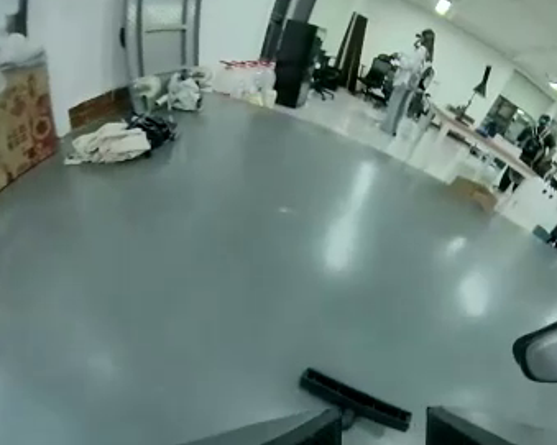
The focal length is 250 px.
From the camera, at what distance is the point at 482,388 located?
437mm

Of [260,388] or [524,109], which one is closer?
[260,388]

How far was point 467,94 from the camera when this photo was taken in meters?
4.742

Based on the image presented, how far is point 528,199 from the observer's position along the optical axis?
2979mm

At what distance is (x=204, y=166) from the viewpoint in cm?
119.8

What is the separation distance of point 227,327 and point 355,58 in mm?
6295

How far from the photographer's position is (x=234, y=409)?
43.8 cm

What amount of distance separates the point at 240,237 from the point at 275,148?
2.556 feet

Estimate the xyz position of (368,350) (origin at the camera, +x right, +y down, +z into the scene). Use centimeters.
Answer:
(21.6, 32.8, 55.4)

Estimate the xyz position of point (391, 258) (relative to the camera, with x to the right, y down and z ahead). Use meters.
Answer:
(0.415, 0.125, 0.862)

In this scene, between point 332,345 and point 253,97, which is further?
point 253,97

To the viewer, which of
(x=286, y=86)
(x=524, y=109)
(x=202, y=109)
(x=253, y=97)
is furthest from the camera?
(x=524, y=109)

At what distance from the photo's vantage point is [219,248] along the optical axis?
802 millimetres

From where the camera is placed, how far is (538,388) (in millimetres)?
399

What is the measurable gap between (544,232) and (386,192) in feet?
7.219

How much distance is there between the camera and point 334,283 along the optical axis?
0.738 m

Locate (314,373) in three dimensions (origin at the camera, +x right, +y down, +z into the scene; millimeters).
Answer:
(60, 327, 485)

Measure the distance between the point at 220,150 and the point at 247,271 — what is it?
2.689 ft

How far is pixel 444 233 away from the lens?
1088 millimetres

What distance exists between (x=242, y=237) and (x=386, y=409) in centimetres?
66.0

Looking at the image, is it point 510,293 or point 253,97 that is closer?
point 510,293

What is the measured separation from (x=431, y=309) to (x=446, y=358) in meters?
0.186

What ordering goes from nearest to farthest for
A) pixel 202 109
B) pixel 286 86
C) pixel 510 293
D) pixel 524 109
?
pixel 510 293 < pixel 202 109 < pixel 286 86 < pixel 524 109
